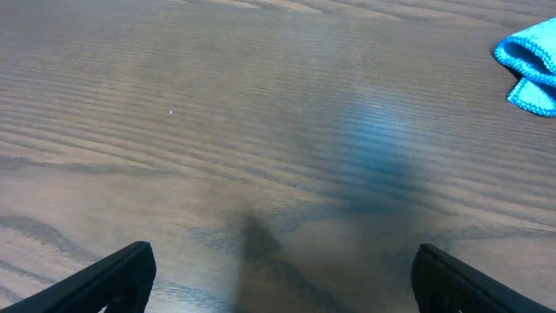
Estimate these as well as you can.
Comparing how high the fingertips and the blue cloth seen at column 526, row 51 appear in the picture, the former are lower.
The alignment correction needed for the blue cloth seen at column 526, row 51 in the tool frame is 18.6 cm to the right and 5.1 cm up.
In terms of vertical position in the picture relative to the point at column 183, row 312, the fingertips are further up.
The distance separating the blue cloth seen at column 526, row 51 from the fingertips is 24.7 cm.
